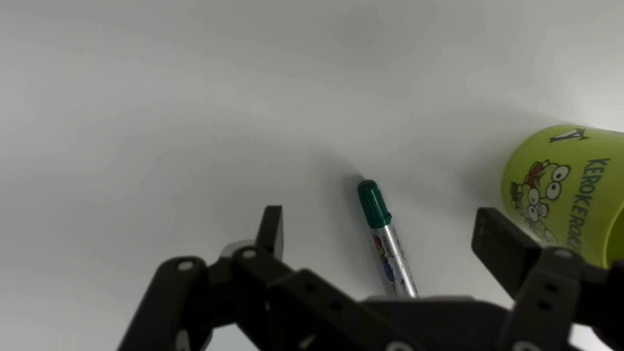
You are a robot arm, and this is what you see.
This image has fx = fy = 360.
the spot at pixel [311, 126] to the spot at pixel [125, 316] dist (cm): 22
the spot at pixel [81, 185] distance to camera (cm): 26
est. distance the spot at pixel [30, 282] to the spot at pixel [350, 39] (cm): 30
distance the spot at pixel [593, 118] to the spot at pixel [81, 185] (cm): 37
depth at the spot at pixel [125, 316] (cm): 29
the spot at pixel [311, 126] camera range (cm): 25
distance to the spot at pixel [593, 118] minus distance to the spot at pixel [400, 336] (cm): 18
